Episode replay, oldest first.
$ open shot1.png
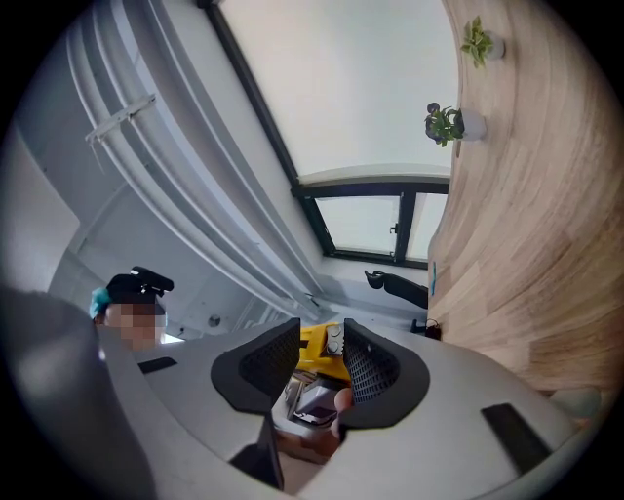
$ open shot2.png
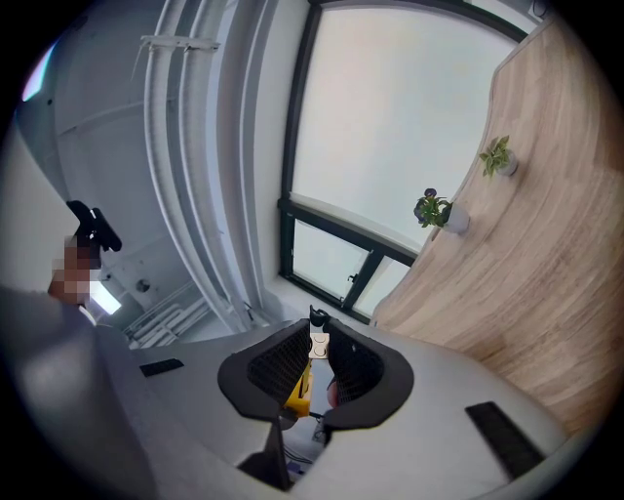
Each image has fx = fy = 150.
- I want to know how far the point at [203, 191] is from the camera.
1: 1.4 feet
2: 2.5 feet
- 2
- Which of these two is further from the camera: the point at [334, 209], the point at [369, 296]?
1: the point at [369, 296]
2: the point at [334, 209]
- 1
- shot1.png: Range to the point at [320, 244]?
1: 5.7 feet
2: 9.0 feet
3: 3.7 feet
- 1
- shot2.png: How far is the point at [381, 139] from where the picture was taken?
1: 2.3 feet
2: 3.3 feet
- 1
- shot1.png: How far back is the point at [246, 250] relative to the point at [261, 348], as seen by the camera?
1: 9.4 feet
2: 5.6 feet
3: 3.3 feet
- 3
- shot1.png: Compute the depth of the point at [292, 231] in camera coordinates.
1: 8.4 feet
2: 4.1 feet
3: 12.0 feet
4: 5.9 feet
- 2
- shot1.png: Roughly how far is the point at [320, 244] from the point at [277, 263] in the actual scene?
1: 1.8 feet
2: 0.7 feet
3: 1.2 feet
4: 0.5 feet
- 1
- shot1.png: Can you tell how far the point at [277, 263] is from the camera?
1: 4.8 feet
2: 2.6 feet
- 1
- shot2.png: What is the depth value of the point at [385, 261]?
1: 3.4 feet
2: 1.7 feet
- 1
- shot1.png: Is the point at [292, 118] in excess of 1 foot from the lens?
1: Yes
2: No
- 1
